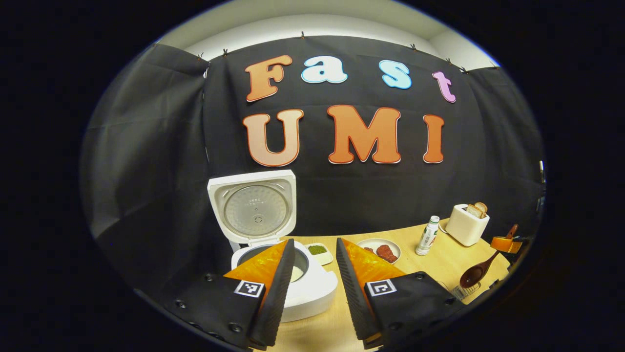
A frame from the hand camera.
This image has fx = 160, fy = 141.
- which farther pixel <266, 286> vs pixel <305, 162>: pixel <305, 162>
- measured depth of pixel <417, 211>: 68.9 centimetres
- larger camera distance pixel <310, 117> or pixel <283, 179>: pixel <310, 117>
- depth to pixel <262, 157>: 78.2 centimetres
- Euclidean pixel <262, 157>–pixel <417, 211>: 89.9 centimetres
